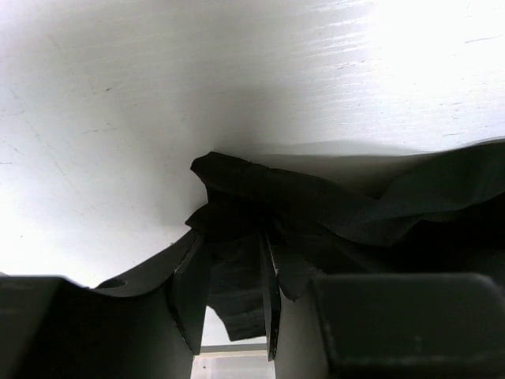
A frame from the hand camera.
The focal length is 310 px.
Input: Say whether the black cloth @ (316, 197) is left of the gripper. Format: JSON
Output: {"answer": false}
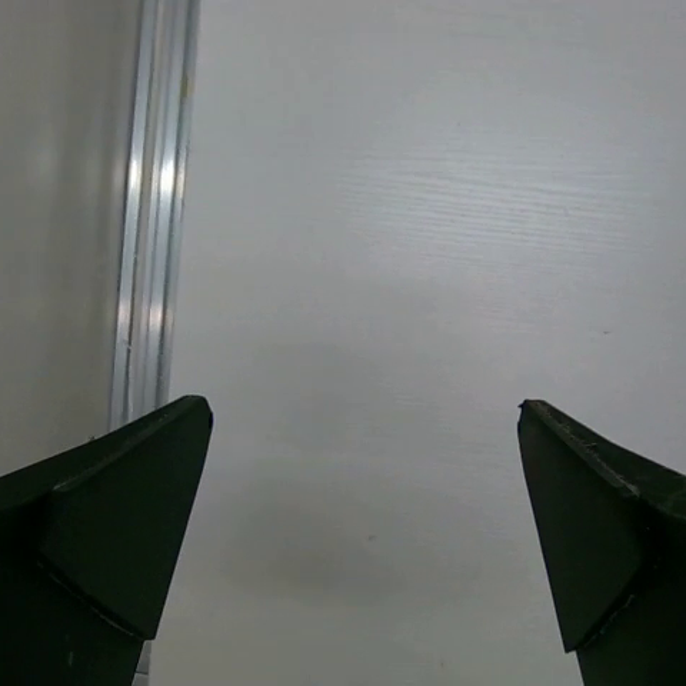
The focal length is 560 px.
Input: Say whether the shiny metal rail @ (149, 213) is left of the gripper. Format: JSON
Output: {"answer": true}
